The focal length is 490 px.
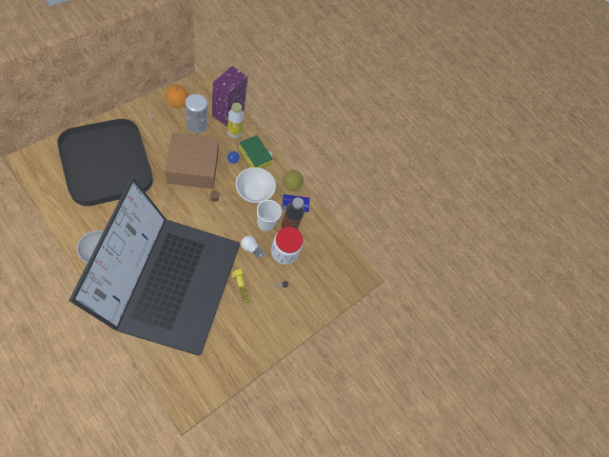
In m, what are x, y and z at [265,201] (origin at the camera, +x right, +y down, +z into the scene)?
(-0.116, -0.080, 1.428)

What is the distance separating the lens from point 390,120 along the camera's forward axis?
269.1 cm

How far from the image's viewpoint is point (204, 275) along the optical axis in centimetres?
138.0

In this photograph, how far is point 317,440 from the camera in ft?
6.359

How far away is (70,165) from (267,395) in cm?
115.1

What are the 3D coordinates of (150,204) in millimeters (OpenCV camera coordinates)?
(-424, -67, 1341)

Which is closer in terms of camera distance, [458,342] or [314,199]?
[314,199]

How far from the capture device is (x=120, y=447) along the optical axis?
1.804 metres

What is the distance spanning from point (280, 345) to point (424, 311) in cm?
110.0

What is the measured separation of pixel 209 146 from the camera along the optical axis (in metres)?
1.489

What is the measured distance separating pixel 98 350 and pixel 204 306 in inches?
33.11

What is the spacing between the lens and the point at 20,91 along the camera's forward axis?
1.427 metres

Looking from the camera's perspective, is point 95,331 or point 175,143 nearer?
point 175,143

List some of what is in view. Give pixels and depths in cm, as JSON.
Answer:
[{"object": "bulb", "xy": [251, 246], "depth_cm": 141.5}, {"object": "bottle", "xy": [293, 213], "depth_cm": 139.1}, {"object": "sponge", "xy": [255, 152], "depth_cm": 154.7}, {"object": "bowl", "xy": [255, 185], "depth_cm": 154.0}]

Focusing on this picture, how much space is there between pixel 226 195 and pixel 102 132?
43.8 cm

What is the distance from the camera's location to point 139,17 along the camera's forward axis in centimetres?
148.6

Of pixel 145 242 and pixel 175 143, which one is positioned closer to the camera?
pixel 145 242

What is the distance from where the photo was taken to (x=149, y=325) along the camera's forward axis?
4.255 feet
